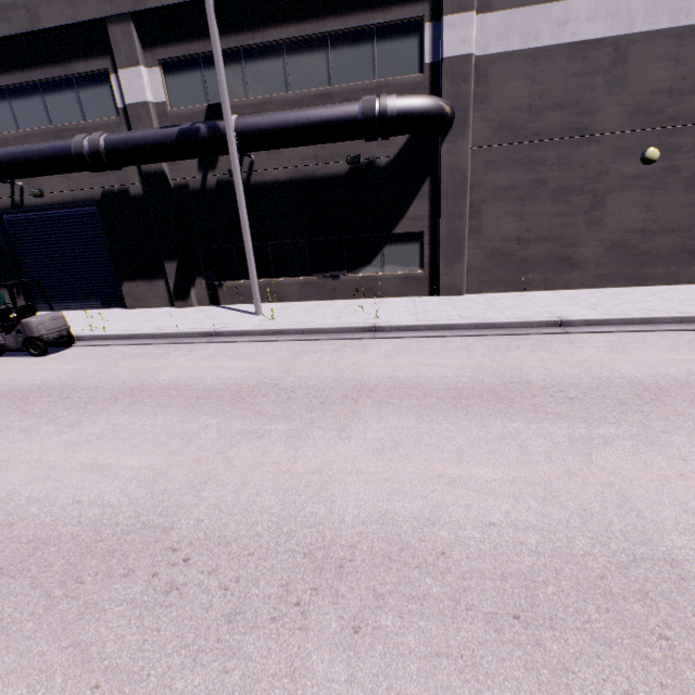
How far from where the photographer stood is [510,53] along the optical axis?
1067 centimetres

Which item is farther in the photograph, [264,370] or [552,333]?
[552,333]

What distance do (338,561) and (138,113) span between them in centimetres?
1577

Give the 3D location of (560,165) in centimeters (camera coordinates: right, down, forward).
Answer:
(704, -600, 1146)

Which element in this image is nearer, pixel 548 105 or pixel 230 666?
pixel 230 666

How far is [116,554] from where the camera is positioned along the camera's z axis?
363cm

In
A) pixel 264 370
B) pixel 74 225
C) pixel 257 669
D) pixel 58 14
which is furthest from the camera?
pixel 74 225

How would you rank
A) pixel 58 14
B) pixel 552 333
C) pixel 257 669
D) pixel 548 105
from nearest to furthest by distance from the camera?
pixel 257 669, pixel 552 333, pixel 548 105, pixel 58 14

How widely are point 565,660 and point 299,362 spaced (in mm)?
6888

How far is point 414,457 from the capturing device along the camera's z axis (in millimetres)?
4766

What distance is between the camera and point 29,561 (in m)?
3.62

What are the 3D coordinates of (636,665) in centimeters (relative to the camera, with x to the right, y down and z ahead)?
(204, 224, 245)

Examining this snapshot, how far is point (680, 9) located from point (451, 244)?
859cm

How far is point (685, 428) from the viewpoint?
4.94m

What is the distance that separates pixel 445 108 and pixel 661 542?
11.9 meters

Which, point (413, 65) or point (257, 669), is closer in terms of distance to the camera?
point (257, 669)

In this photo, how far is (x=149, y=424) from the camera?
20.3 feet

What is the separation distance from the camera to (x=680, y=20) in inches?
390

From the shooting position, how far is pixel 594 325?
9.23 metres

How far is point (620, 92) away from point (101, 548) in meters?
16.3

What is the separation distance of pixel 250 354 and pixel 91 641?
6857mm

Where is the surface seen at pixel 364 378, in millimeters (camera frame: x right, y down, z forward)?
(356, 654, 7340)

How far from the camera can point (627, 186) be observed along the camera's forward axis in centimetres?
1140
